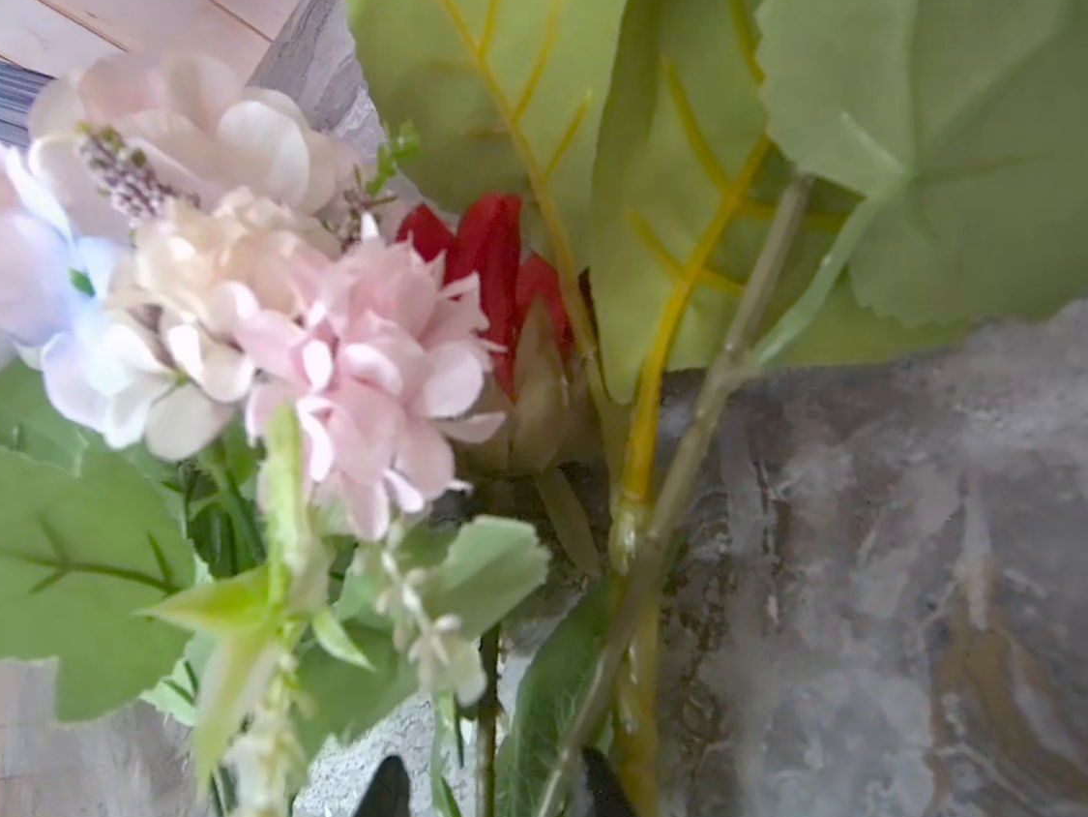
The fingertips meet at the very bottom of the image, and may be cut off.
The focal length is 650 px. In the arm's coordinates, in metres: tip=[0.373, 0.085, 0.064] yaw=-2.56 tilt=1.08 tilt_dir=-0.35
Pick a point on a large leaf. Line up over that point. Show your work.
Large leaf: pixel (1056, 31)
Going straight down, the gripper lands at: (614, 779)
Offset right in the image ≈ 0.075 m
Offset up in the image ≈ 0.086 m
Image right, in the arm's axes = (cos(yaw), sin(yaw)) = (cos(-2.56), sin(-2.56)) = (-0.836, -0.549)
Image up, in the arm's axes = (-sin(yaw), cos(yaw)) = (0.549, -0.836)
Move = offset right · image right + offset up · image up = 0.075 · (-0.836, -0.549) + 0.086 · (0.549, -0.836) = (-0.015, -0.113) m
New position = tip + move = (0.373, 0.085) + (-0.015, -0.113) = (0.358, -0.028) m
Length of the move = √((-0.015)² + (-0.113)²) = 0.114 m
Lined up to begin with (within 0.02 m)? 0.114 ≥ 0.02, so no
